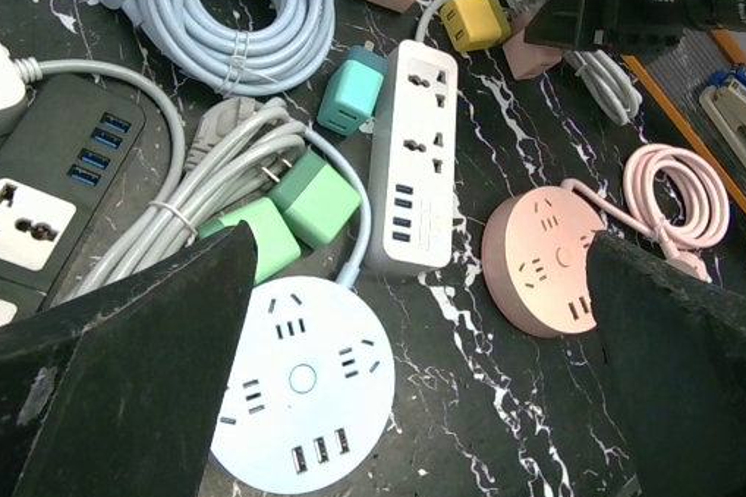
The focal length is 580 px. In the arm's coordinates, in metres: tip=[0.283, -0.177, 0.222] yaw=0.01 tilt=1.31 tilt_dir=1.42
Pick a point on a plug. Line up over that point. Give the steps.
Plug: pixel (352, 93)
Where the gripper would land: (225, 329)
Gap right in the image ≈ 0.047 m
Gap up in the image ≈ 0.142 m
Image right, in the arm's axes = (cos(yaw), sin(yaw)) = (cos(0.01), sin(0.01)) = (1.000, 0.010)
Image up, in the arm's axes = (-sin(yaw), cos(yaw)) = (-0.010, 1.000)
Move = gap right × image right + gap up × image up = 0.047 × (1.000, 0.010) + 0.142 × (-0.010, 1.000) = (0.046, 0.142) m
New position = tip + move = (0.283, -0.177) + (0.046, 0.142) = (0.329, -0.035) m
Distance to move = √(0.046² + 0.142²) = 0.149 m
Already lined up (within 0.02 m)? 0.149 ≥ 0.02, so no
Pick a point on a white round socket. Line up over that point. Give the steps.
White round socket: pixel (307, 408)
Where the gripper would land: (225, 329)
Gap right in the image ≈ 0.041 m
Gap up in the image ≈ -0.039 m
Image right, in the arm's axes = (cos(yaw), sin(yaw)) = (cos(0.01), sin(0.01)) = (1.000, 0.010)
Image up, in the arm's axes = (-sin(yaw), cos(yaw)) = (-0.010, 1.000)
Move = gap right × image right + gap up × image up = 0.041 × (1.000, 0.010) + (-0.039) × (-0.010, 1.000) = (0.041, -0.039) m
New position = tip + move = (0.283, -0.177) + (0.041, -0.039) = (0.324, -0.216) m
Distance to move = √(0.041² + (-0.039)²) = 0.057 m
Already lined up (within 0.02 m)? 0.057 ≥ 0.02, so no
